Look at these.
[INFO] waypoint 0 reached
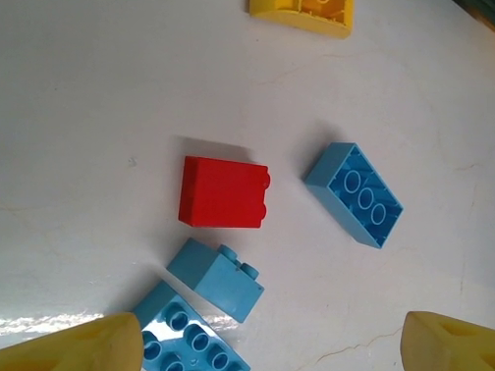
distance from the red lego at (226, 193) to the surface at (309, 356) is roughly 0.133 m
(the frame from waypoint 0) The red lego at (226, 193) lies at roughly 0.182 m from the camera.
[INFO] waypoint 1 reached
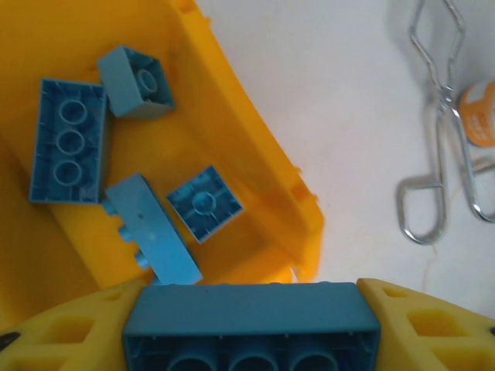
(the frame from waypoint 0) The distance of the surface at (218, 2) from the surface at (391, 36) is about 0.129 m.
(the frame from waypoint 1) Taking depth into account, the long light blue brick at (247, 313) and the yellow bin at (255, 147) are 0.069 m apart.
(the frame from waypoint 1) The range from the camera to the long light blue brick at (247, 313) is 0.075 m.
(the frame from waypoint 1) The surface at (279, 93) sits 0.209 m from the camera.
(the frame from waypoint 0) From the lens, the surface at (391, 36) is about 0.253 m away.
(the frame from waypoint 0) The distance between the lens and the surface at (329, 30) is 0.209 m.
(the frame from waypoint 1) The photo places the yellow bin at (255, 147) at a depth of 0.125 m.
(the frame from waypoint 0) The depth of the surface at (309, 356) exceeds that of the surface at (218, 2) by 0.058 m.
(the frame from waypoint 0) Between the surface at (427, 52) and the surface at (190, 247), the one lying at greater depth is the surface at (427, 52).
